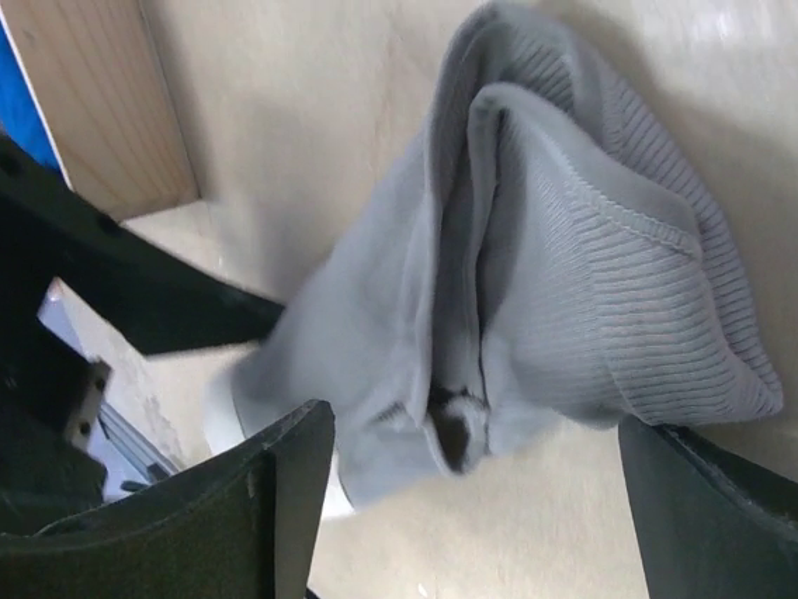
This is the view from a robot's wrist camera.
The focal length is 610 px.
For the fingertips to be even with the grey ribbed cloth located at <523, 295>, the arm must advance 1.8 cm.
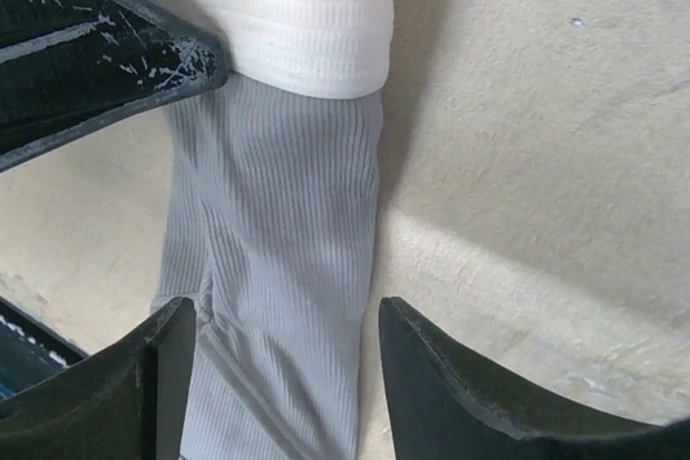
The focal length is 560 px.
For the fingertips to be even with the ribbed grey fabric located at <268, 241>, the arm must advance 4.0 cm.
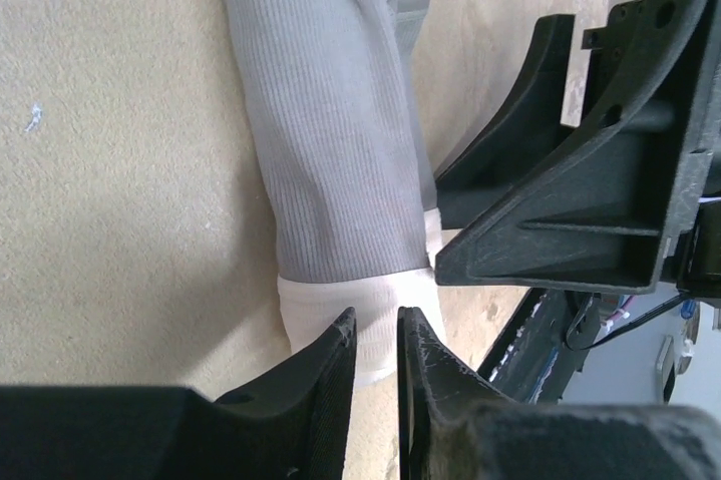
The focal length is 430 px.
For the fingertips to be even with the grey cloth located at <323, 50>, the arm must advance 5.9 cm.
